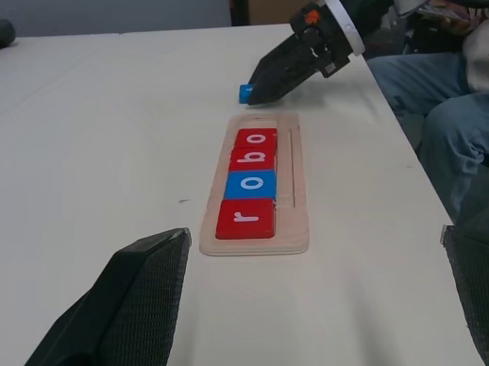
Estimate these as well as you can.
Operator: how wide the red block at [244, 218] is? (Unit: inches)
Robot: 1.3 inches
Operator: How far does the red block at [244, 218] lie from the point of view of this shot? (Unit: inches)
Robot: 8.7 inches
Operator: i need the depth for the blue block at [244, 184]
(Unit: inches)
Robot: 9.8 inches
